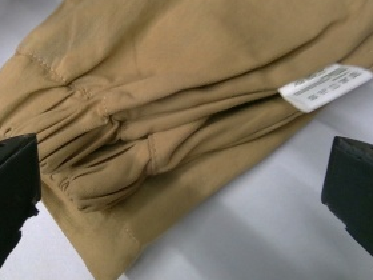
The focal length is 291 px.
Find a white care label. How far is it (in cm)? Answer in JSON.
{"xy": [325, 85], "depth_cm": 10.3}
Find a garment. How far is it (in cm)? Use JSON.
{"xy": [188, 82], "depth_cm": 11.2}
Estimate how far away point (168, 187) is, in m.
0.119
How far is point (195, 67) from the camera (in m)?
0.119
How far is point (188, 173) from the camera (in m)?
0.119
